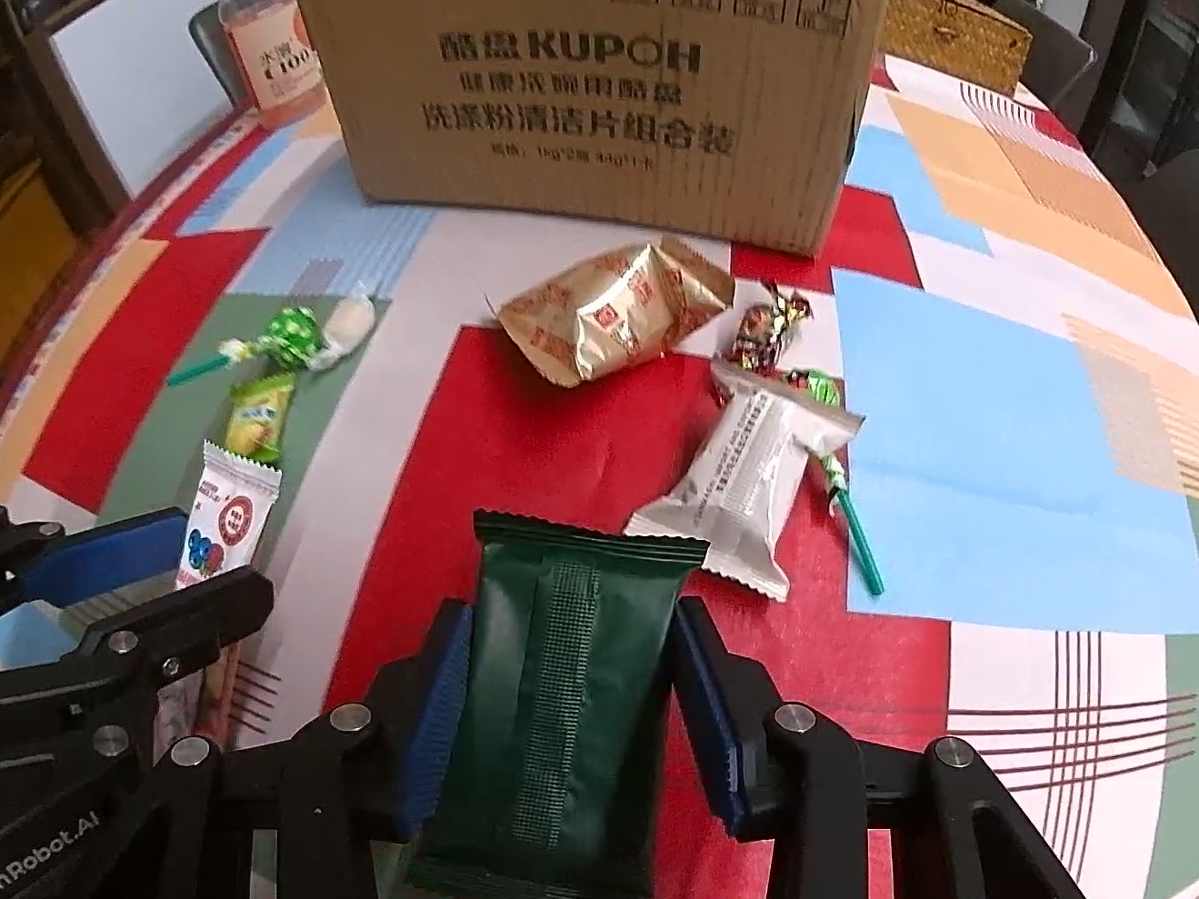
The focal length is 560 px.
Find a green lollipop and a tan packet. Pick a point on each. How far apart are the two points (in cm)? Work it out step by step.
Green lollipop: at (291, 335), depth ≈ 19.9 cm
Tan packet: at (609, 322), depth ≈ 17.5 cm
Offset in the image plane ≈ 12.3 cm
Depth offset = 19.9 − 17.5 = 2.4 cm
Straight-line distance = √(offset in the image plane² + depth offset²) = √(12.3² + 2.4²) = 12.5 cm
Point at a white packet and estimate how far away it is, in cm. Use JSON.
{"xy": [745, 472], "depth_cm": 14.9}
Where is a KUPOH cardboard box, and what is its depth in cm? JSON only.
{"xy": [591, 81], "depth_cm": 17.8}
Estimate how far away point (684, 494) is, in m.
0.16
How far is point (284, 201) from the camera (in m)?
0.29
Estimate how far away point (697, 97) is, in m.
0.17
